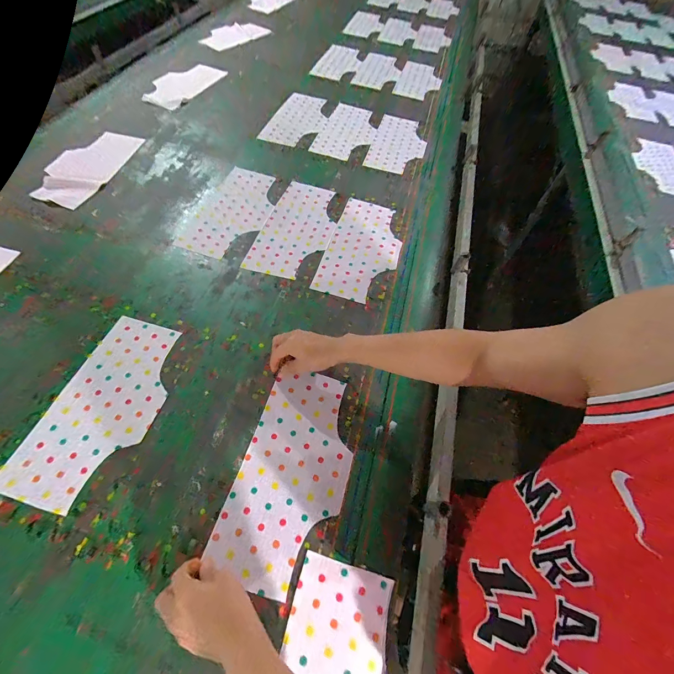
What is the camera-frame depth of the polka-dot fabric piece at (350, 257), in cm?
77.6
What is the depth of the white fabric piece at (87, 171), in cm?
85.5
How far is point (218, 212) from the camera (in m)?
0.809
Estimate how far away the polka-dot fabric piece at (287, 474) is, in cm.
51.5
